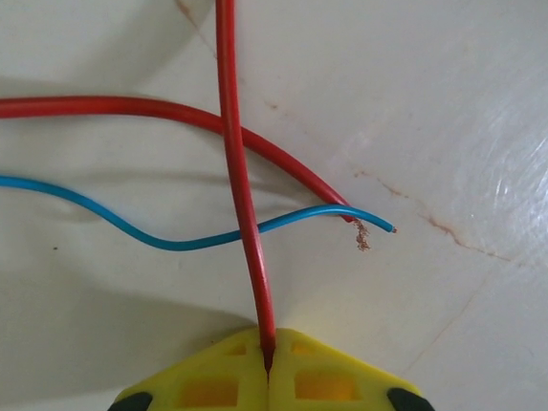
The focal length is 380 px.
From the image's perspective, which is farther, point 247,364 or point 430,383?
point 430,383

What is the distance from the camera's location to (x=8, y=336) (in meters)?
0.077

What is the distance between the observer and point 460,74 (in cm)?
8.0

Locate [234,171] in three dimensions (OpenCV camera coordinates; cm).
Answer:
(-0.7, -0.6, 6.6)

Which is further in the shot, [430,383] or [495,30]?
[430,383]

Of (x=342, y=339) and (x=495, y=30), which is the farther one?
(x=342, y=339)

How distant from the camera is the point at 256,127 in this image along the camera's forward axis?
0.074m

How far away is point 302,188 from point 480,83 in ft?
0.146

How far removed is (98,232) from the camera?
0.074 m

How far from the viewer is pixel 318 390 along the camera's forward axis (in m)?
0.073

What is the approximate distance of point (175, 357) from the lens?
89 mm

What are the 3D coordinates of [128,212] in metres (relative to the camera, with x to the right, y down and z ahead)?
(-0.029, 0.001, 0.074)

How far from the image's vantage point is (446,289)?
10.1 centimetres

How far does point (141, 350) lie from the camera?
8.5 cm

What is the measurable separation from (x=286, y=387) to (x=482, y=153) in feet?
0.223

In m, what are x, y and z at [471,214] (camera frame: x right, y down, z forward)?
(0.049, 0.002, 0.094)

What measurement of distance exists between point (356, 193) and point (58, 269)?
6.4 centimetres

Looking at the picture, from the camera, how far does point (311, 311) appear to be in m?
0.093

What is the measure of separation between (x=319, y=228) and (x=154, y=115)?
42 mm
